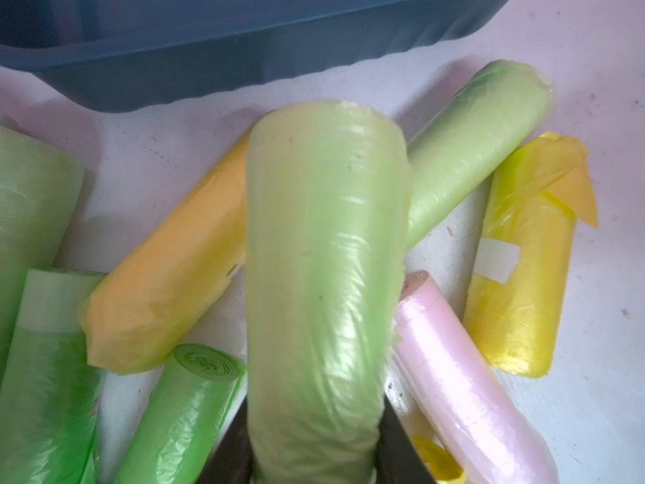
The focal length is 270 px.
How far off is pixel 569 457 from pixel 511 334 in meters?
0.116

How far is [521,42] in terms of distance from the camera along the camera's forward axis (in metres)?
0.233

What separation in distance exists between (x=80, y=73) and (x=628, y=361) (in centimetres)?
39.5

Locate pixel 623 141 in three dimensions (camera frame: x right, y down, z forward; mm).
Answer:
(248, -78, 239)

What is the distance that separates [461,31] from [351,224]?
0.230 m

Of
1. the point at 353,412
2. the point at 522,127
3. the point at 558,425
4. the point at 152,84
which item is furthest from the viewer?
the point at 558,425

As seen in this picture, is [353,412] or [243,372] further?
[243,372]

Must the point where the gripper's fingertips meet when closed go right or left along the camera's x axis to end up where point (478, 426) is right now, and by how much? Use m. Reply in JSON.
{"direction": "right", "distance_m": 0.090}

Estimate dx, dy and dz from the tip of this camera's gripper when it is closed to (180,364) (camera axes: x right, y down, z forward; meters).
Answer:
(-0.070, 0.012, 0.045)

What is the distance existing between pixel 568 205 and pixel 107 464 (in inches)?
12.45

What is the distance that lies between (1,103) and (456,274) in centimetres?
33.5

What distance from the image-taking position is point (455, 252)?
0.208 m

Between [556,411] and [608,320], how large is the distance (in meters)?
0.078

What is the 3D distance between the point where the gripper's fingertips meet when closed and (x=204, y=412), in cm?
7.6

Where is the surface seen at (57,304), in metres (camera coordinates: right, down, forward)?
(-0.132, 0.029, 0.127)

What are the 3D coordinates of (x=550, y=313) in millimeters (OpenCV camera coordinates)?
(136, 40, 171)

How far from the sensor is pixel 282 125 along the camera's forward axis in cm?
6.4

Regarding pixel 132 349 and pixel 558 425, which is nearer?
pixel 132 349

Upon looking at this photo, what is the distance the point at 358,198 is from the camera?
2.47 inches

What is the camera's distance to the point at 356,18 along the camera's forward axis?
0.148 m

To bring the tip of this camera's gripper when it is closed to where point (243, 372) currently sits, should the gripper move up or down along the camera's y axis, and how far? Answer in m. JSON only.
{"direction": "down", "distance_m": 0.025}

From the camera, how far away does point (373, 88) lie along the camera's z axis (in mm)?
208

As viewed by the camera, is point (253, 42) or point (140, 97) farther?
point (140, 97)

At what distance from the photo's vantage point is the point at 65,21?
0.577ft

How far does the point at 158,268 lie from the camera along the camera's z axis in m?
0.130

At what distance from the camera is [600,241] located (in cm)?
22.7

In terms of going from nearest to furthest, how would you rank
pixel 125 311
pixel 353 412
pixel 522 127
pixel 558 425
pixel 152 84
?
pixel 353 412 → pixel 125 311 → pixel 152 84 → pixel 522 127 → pixel 558 425
